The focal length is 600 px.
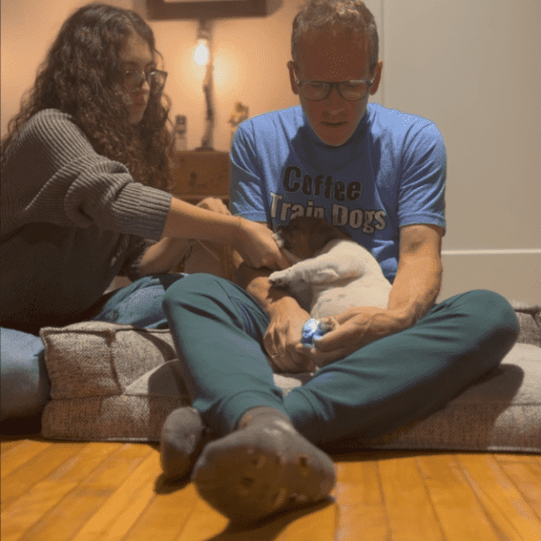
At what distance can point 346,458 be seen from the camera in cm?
85

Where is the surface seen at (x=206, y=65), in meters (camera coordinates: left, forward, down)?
(0.30, 2.80, -0.96)

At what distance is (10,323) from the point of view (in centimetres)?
108

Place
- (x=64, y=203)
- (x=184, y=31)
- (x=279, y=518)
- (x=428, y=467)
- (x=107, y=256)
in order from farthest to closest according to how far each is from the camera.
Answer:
(x=184, y=31) → (x=107, y=256) → (x=64, y=203) → (x=428, y=467) → (x=279, y=518)

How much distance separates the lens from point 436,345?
861 millimetres

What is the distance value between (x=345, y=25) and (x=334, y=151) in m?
0.25

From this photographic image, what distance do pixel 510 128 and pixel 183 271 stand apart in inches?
44.4

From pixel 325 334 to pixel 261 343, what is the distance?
0.53 feet

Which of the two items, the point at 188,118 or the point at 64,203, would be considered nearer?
the point at 64,203

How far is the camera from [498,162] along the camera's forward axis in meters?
1.87

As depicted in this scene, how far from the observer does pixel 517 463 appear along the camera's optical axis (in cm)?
87

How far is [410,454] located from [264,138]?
62 cm

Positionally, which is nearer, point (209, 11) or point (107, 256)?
point (107, 256)

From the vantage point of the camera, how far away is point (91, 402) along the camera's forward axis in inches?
38.6

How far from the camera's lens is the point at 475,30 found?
71.0 inches

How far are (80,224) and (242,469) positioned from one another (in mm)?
613

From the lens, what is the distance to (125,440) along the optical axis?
3.07 feet

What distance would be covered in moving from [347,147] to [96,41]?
18.5 inches

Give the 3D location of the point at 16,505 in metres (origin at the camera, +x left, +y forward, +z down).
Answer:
(0.19, 0.45, 0.18)

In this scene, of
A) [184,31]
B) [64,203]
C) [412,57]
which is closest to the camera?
[64,203]

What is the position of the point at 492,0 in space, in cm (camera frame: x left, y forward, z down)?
(-66, 178, -80)

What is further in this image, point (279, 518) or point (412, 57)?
point (412, 57)

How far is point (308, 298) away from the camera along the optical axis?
41.9 inches
